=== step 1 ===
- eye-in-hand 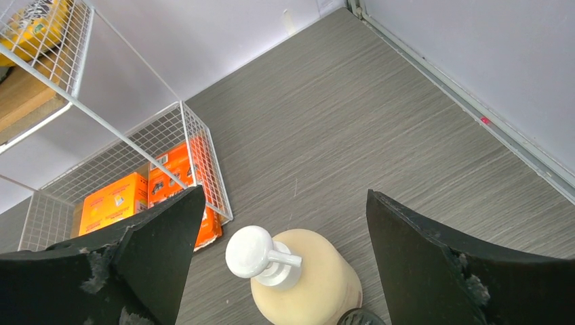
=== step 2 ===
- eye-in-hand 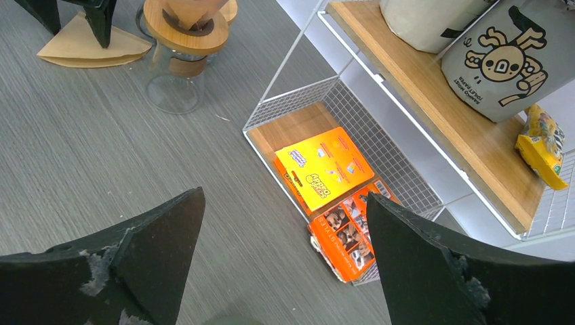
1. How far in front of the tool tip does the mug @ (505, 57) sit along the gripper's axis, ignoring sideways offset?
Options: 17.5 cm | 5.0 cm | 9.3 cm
17.5 cm
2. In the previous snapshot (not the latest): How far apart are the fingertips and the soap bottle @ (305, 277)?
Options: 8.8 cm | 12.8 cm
8.8 cm
